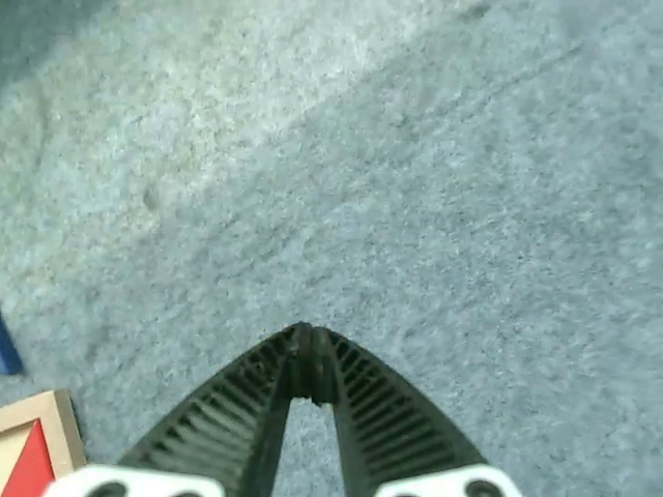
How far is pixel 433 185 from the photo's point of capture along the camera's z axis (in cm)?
19.4

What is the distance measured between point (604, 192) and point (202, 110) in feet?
0.570

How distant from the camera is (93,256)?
21.5cm

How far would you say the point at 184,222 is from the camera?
21.0cm

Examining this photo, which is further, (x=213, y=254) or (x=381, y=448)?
(x=213, y=254)

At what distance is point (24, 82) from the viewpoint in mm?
228

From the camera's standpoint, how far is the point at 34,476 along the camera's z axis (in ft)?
0.659

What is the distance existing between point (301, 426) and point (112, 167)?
0.475ft

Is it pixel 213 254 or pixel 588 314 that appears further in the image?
pixel 213 254

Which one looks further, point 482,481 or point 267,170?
point 267,170

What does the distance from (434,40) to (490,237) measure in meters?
0.087

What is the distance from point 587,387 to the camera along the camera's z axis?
0.180 meters

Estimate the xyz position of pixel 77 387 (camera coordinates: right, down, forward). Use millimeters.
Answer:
(-120, 63, 212)

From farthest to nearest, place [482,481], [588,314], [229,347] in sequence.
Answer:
[229,347] → [588,314] → [482,481]

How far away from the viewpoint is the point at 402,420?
0.091 m

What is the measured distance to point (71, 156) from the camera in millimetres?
221

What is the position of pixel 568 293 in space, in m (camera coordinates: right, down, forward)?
(0.088, 0.017, 0.183)

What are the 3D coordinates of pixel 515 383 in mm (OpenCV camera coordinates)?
(67, 53, 184)

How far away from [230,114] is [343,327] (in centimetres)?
10.7

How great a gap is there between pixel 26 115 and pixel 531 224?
239 millimetres

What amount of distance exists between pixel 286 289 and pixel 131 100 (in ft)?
0.378

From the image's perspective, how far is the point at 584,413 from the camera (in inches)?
7.05

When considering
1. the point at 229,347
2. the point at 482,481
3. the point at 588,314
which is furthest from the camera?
the point at 229,347
